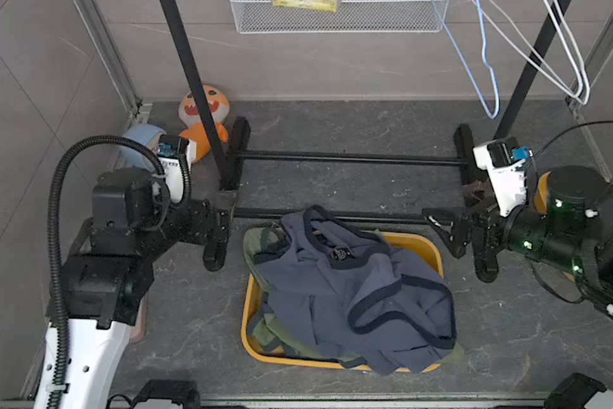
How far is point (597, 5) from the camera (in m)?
1.054
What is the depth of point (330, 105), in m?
1.219
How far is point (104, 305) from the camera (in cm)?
44.8
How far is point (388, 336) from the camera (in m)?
0.711
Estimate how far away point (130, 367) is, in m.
0.822
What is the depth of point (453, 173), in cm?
109.0
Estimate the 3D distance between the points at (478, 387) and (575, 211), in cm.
47.5
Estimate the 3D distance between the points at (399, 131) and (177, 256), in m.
0.592
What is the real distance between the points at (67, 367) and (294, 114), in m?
0.866
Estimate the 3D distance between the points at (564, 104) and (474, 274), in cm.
61.3
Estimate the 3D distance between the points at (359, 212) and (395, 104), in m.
0.348
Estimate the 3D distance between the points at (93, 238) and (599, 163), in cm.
114.9
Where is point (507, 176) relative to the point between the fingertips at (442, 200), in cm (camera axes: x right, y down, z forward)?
5.5, -4.2, -9.9
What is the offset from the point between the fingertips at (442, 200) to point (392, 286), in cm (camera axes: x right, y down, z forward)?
-6.8, 13.5, 3.4
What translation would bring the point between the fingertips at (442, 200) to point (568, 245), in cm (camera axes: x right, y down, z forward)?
10.5, 3.1, -14.8
